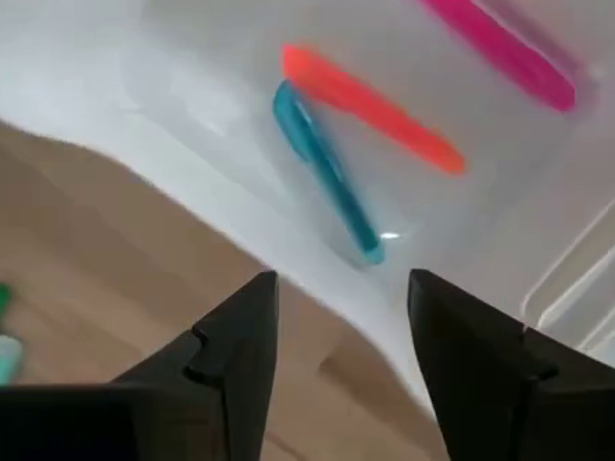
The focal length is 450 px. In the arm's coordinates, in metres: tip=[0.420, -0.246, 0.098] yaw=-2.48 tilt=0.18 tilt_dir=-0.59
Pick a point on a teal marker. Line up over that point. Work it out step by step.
Teal marker: at (328, 170)
Spot straight below the gripper: (340, 214)
Gap right in the picture ≈ -0.006 m
Gap up in the picture ≈ 0.020 m
Picture right, in the arm's axes = (cos(yaw), sin(yaw)) = (cos(-2.48), sin(-2.48)) = (-0.789, -0.614)
Picture up, in the arm's axes = (-sin(yaw), cos(yaw)) = (0.614, -0.789)
Move = gap right × picture right + gap up × picture up = -0.006 × (-0.789, -0.614) + 0.020 × (0.614, -0.789) = (0.017, -0.012) m
New position = tip + move = (0.420, -0.246) + (0.017, -0.012) = (0.437, -0.258) m
Length of the move = √(0.017² + (-0.012)²) = 0.021 m
Already lined up (within 0.02 m)? 0.021 ≥ 0.02, so no
